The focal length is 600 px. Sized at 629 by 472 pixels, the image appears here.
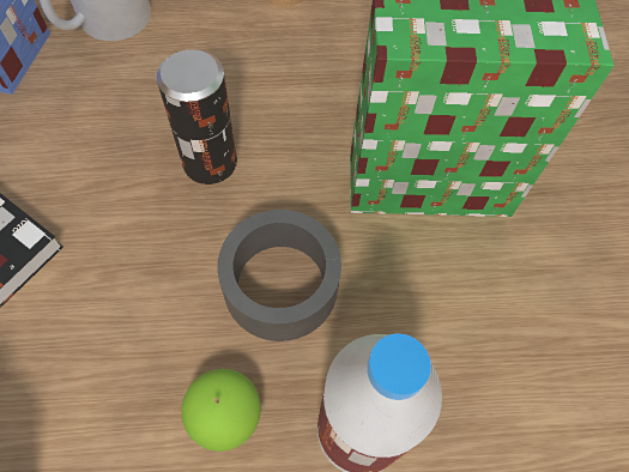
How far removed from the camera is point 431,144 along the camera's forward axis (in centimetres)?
46.7

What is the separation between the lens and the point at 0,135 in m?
0.60

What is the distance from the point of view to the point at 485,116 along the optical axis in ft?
1.43

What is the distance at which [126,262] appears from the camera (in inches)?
21.29

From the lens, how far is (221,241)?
553 millimetres

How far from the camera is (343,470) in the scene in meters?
0.46

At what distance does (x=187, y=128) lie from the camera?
49.4cm

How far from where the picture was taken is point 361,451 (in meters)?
0.35
